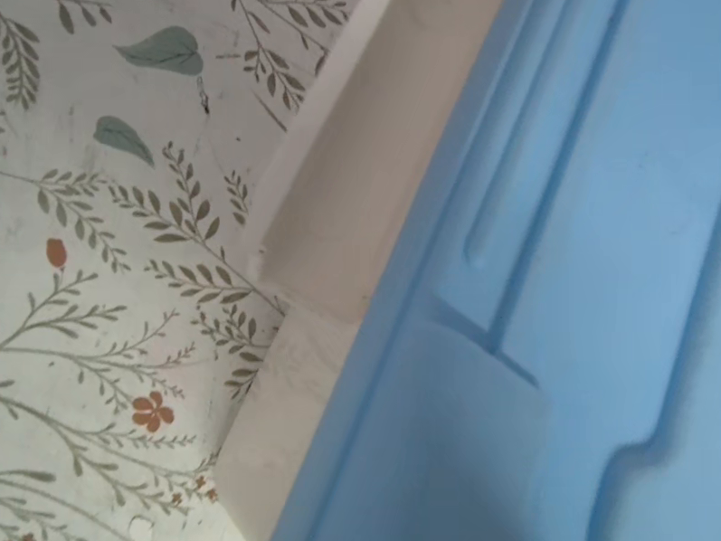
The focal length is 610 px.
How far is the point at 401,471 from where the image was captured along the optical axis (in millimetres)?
81

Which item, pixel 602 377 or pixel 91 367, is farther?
pixel 91 367

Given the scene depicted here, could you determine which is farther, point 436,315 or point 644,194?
point 644,194

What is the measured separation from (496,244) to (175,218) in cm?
18.3

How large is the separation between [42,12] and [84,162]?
52mm

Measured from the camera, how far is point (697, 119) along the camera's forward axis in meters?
0.129

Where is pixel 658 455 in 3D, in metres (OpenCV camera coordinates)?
(0.056, 0.033, 0.107)

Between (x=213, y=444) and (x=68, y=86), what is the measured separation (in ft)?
0.450

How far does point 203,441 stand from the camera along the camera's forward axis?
24.2 centimetres

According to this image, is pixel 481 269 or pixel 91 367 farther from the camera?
pixel 91 367

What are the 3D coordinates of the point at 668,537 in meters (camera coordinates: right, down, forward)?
(0.058, 0.047, 0.105)

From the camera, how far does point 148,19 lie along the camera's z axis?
10.33 inches

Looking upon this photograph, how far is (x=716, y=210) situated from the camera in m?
0.127

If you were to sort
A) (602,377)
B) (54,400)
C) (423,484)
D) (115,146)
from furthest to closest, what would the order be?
(115,146), (54,400), (602,377), (423,484)

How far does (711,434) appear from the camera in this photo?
0.115 m

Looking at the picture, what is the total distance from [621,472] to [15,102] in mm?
233

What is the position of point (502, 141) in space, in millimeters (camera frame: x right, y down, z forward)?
(23, -19, 101)

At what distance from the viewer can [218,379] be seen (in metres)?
0.249

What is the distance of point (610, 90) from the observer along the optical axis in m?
0.118

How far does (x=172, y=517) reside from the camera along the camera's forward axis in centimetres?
23.0

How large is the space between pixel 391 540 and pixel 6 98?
0.728 feet

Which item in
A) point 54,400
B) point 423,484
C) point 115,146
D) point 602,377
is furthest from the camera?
point 115,146
